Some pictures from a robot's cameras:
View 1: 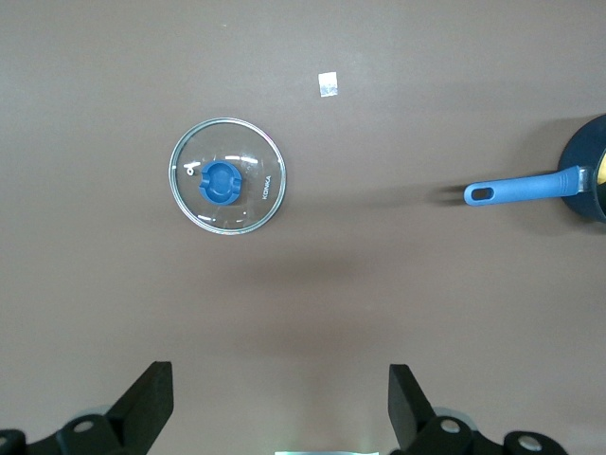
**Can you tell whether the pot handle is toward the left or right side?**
right

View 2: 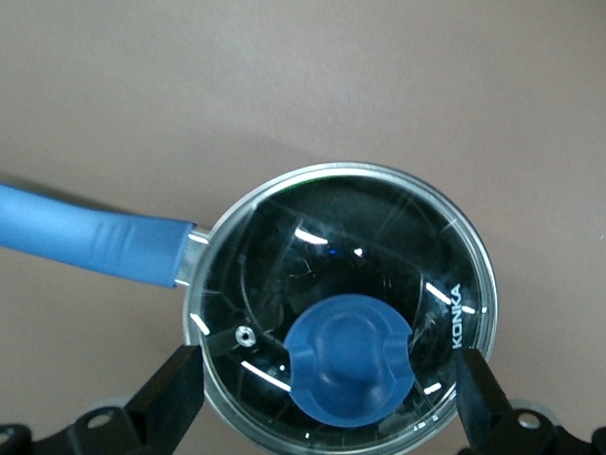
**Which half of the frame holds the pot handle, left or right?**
left

